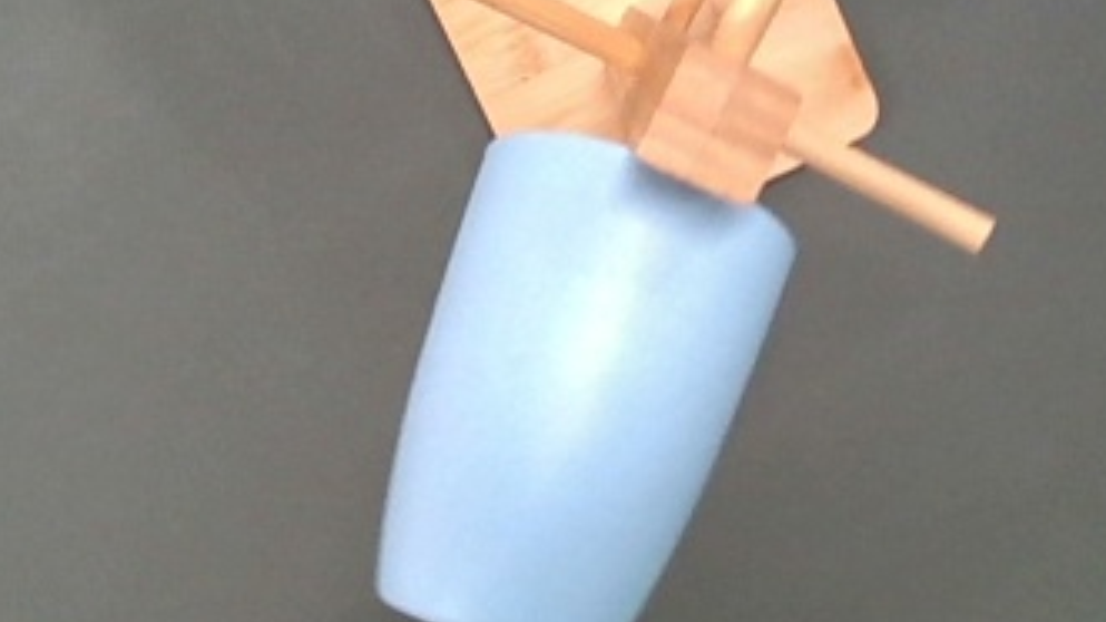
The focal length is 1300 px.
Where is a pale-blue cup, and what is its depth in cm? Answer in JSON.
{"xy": [609, 295], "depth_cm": 27.0}
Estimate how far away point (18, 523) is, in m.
0.631
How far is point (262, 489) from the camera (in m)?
0.628
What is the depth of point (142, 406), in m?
0.620
